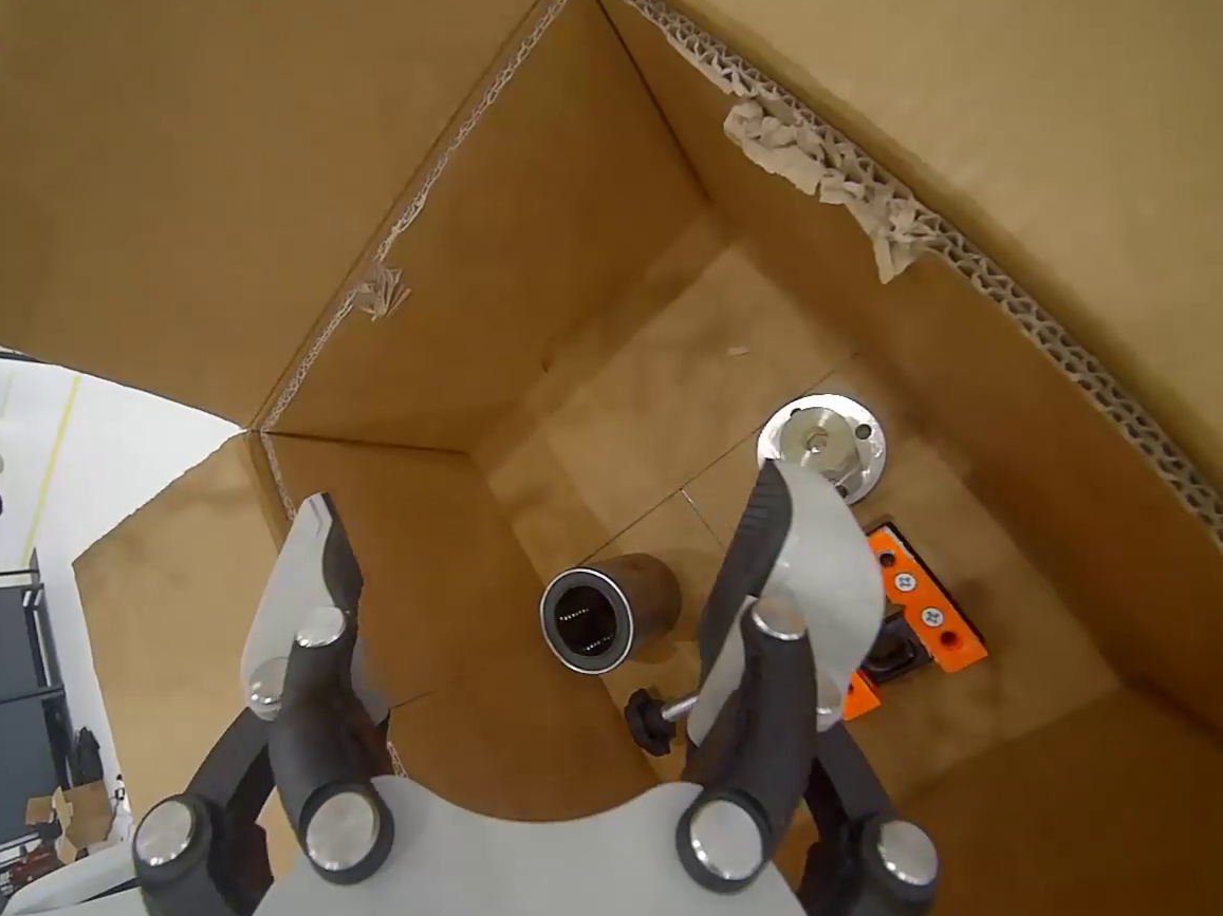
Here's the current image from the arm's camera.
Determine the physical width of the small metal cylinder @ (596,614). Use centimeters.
4.3

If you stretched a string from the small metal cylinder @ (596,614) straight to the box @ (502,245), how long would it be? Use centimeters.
17.6

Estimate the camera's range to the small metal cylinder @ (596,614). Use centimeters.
24.6

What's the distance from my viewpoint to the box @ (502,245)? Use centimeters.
22.9

